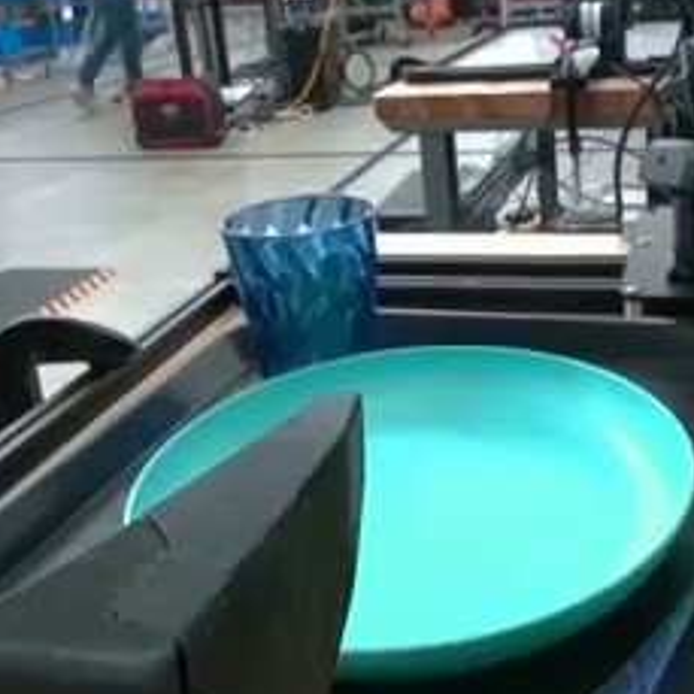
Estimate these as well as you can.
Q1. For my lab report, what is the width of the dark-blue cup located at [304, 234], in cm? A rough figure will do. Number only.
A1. 8

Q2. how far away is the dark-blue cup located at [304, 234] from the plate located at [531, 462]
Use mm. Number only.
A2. 171

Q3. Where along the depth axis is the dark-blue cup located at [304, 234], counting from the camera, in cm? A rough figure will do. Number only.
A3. 53

